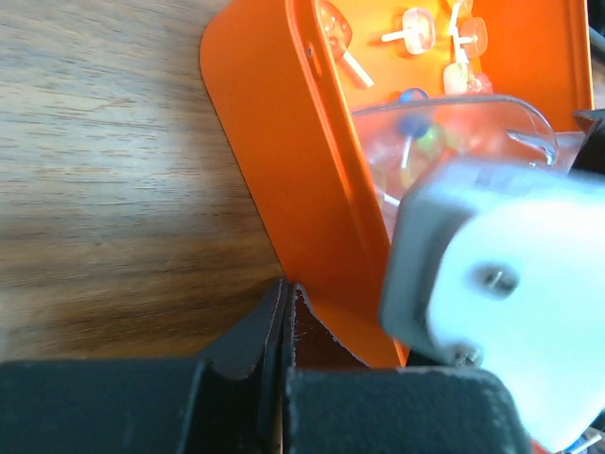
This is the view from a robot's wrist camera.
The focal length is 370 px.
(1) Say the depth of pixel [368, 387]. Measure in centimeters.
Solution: About 3 cm.
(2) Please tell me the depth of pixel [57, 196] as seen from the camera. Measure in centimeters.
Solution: The depth is 10 cm.
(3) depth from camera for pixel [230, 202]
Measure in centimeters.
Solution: It's about 14 cm away.
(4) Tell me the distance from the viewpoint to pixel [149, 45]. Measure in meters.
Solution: The camera is 0.12 m from pixel [149, 45].
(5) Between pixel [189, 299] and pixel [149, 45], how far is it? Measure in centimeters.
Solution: Roughly 8 cm in a straight line.
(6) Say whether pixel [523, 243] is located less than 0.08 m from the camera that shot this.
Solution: yes
